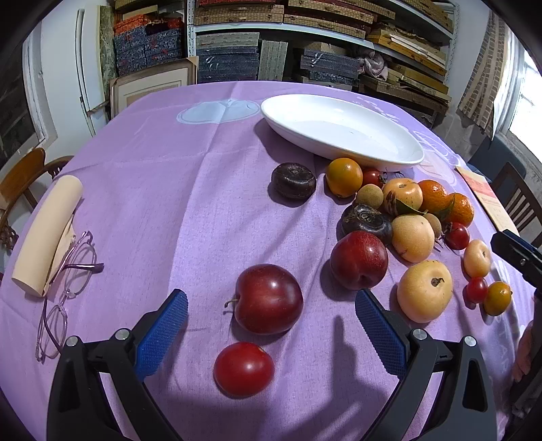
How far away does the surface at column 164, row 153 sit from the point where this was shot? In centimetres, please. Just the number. 24.2
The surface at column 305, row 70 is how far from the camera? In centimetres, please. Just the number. 103.4
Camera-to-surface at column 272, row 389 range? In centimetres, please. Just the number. 9.4
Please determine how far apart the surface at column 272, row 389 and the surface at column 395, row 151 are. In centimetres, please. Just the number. 34.1
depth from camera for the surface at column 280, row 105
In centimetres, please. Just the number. 30.2
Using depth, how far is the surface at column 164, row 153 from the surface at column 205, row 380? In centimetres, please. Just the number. 26.5
